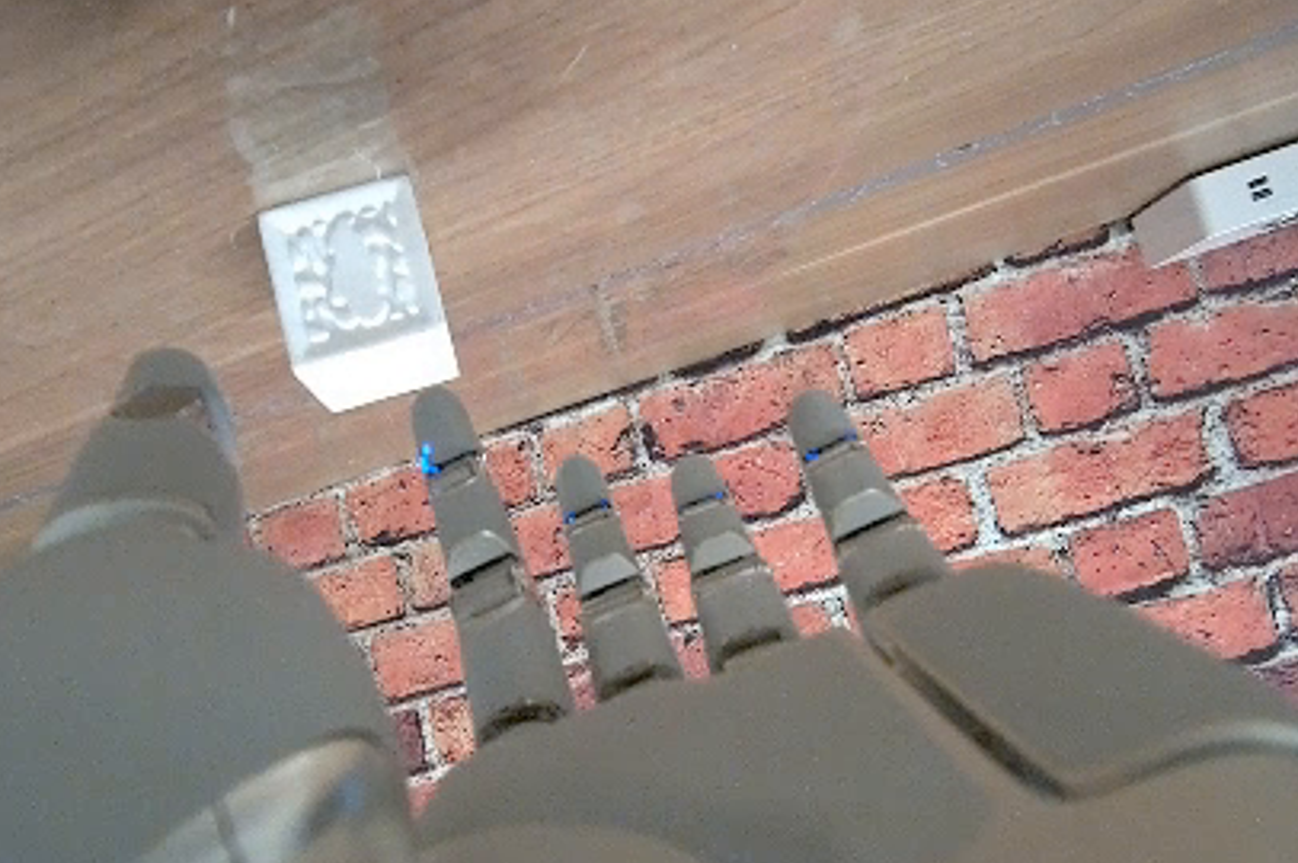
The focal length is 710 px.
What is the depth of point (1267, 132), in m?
0.481
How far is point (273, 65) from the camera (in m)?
0.182
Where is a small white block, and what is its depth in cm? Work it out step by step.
Position in the image: (343, 238)
Edges: (279, 316), (434, 277)
Apparent span = √((434 - 279)² + (316 - 277)²) = 160 px
Physical span ≈ 5.3 cm
Distance = focal length · physical span / apparent span = 710 · 5.3 / 160 = 23.5 cm
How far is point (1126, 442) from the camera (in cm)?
60.0
